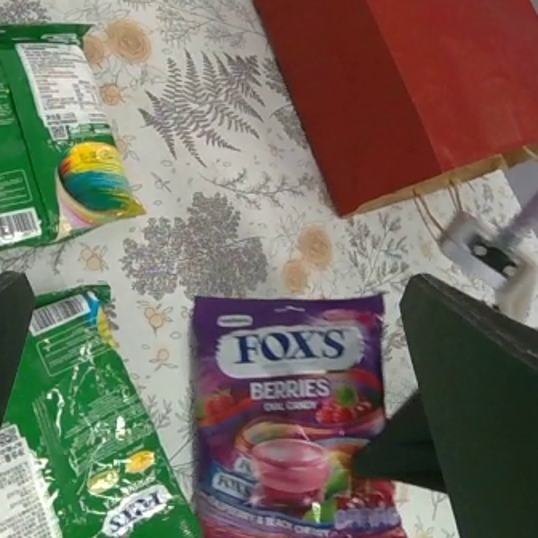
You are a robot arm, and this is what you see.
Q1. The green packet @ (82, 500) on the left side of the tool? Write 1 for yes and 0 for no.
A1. 1

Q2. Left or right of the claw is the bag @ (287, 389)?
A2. right

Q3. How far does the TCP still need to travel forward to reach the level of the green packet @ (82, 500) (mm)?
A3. around 11 millimeters

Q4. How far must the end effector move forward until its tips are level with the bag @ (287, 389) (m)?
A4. around 0.086 meters

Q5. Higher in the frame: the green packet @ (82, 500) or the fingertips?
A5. the fingertips

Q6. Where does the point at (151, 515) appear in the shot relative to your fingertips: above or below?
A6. below

